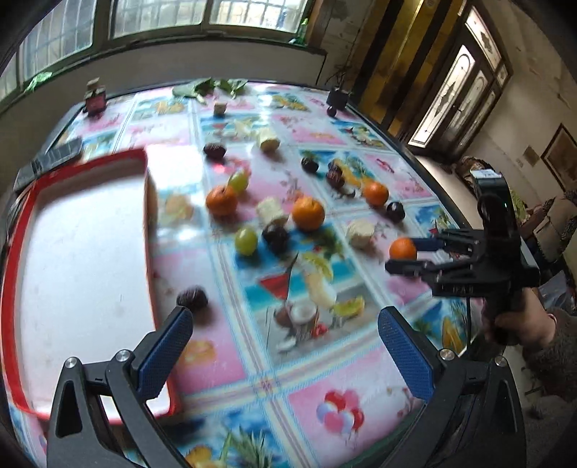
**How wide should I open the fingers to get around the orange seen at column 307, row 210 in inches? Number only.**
1.4

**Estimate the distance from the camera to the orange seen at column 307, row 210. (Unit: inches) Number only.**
8.9

